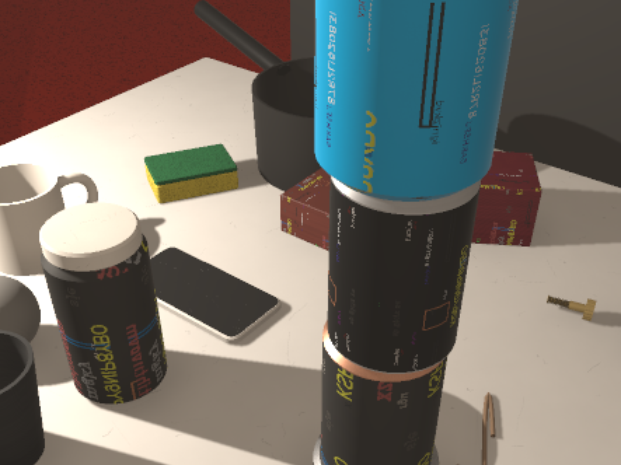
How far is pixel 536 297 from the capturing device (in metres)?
0.693

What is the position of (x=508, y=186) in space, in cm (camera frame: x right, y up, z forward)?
(19.0, 4.3, 72.9)

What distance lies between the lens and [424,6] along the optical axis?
0.291 metres

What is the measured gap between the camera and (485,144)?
1.115ft

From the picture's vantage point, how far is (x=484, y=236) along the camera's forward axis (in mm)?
759

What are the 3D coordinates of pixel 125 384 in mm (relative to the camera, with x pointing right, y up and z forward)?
(-139, -114, 568)

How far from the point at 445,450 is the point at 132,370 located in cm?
23.9

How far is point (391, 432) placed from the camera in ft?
1.418

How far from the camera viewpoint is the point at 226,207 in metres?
0.820

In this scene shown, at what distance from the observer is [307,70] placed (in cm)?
92.3

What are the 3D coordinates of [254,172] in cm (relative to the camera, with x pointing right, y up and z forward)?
(-6.4, 6.8, 88.3)

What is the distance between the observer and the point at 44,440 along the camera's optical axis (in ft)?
1.793

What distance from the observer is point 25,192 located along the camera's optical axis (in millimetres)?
755
